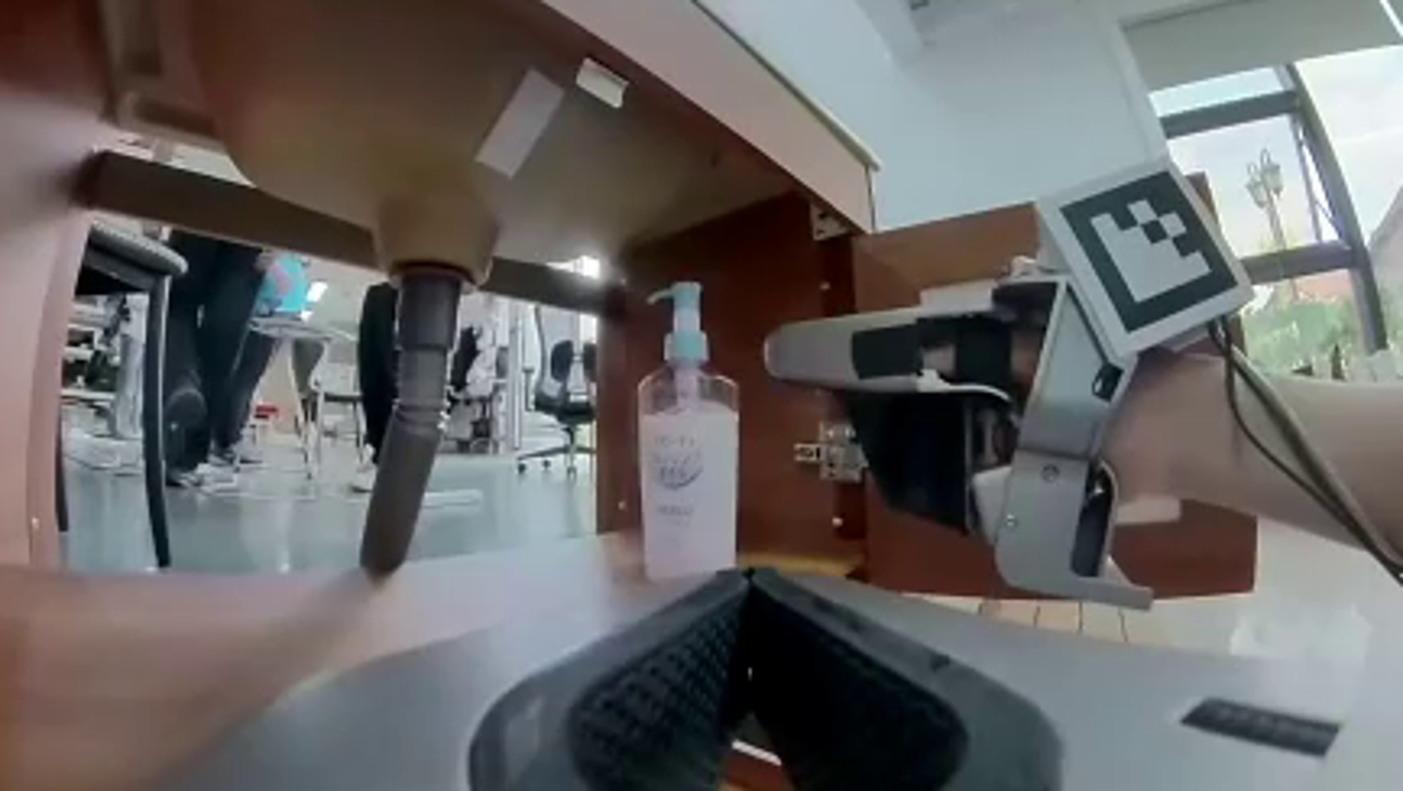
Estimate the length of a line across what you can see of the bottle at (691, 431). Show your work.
Actual size: about 6.0 cm
Endpoints: (639, 431), (737, 431)
Size in pixels = 737 - 639 = 98 px
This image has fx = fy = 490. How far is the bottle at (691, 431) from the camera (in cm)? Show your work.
Distance = focal length * actual size / size in pixels = 490 * 6.0 / 98 = 30.0 cm
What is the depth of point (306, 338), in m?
2.001
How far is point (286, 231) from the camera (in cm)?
32.1
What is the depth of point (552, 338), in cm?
267.5
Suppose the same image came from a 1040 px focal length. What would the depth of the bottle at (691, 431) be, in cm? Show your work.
Distance = focal length * actual size / size in pixels = 1040 * 6.0 / 98 = 63.7 cm
